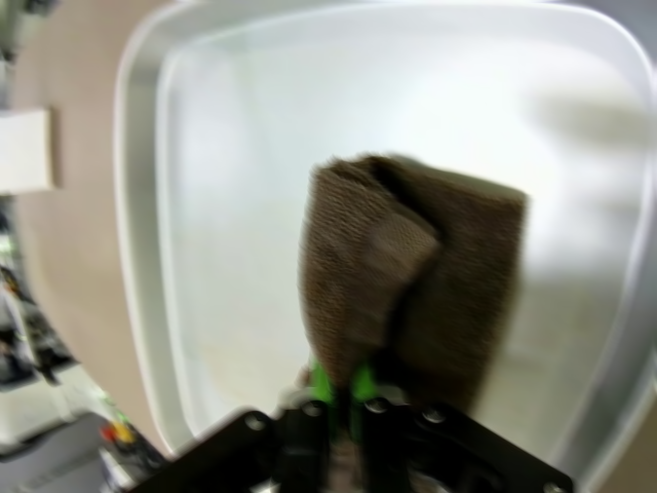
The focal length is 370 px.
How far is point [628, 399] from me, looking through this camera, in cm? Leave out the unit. 9.4
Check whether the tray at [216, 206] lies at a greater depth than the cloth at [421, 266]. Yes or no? yes
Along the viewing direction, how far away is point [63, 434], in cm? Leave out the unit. 260.6
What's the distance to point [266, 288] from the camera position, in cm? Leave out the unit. 20.0
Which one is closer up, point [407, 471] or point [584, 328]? point [407, 471]
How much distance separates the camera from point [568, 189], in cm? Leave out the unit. 10.6
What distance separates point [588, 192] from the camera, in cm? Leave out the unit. 10.2
